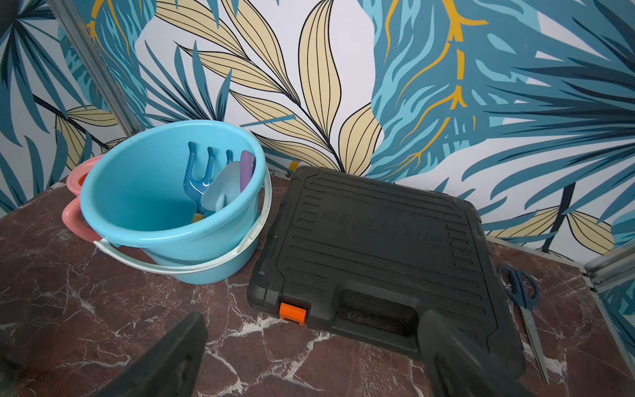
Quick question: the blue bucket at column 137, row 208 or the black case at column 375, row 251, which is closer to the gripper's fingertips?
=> The black case
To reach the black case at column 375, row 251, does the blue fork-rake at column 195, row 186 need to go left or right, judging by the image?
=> Right
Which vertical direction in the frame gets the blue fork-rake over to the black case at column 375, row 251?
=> Down
